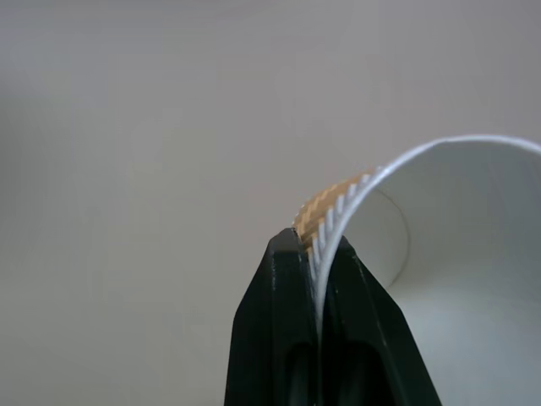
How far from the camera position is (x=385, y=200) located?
13.1 centimetres

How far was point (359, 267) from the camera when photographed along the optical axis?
0.068 m

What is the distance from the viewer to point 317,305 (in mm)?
64

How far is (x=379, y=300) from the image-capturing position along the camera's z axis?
63mm

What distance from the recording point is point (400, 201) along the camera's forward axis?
12.8 centimetres

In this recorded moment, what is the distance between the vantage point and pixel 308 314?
0.192 feet

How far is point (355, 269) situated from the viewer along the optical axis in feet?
0.219

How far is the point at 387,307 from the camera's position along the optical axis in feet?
0.204
